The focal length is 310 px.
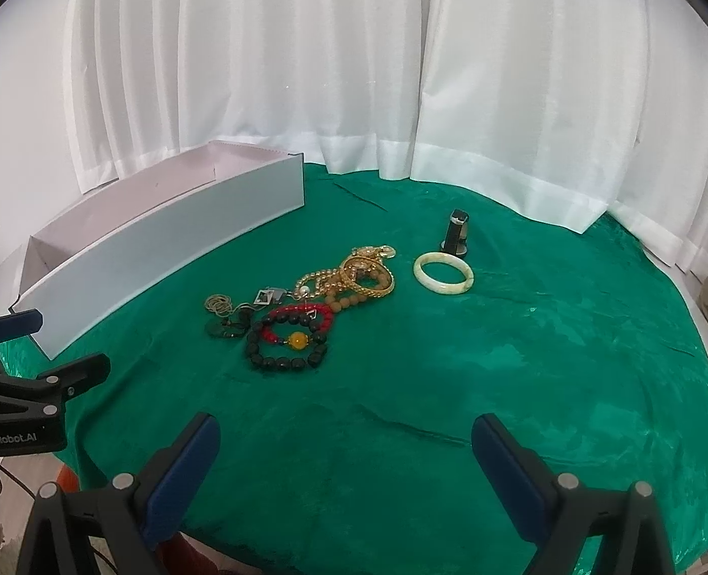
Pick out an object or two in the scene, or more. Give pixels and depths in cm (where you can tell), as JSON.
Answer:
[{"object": "pale jade bangle", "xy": [444, 272]}, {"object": "long white box", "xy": [162, 256], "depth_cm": 36.5}, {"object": "small black stand", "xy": [457, 231], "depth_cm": 39.7}, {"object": "amber bead", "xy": [298, 340], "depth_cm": 29.1}]

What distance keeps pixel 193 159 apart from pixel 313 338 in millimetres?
547

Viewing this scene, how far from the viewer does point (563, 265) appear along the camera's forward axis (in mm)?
433

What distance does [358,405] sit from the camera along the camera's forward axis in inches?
9.54

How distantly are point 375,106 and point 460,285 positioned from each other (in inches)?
18.32

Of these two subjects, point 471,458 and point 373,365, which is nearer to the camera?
point 471,458

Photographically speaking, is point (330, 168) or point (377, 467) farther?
point (330, 168)

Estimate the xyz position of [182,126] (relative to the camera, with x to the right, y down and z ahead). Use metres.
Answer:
(-0.452, -0.450, 0.664)

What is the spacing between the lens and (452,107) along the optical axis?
0.55 m

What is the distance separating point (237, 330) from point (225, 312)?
0.04m

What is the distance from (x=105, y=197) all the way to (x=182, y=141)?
0.33 m

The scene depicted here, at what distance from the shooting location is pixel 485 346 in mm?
297

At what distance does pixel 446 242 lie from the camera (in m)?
0.42

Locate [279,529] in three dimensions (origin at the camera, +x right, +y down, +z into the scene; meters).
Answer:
(-0.050, 0.164, 0.160)

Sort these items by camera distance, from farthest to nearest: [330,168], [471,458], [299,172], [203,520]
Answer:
[330,168], [299,172], [471,458], [203,520]

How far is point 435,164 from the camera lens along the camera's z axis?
2.078 feet

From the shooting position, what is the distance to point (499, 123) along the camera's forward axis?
1.739 feet

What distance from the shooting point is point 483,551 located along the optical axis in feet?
0.47
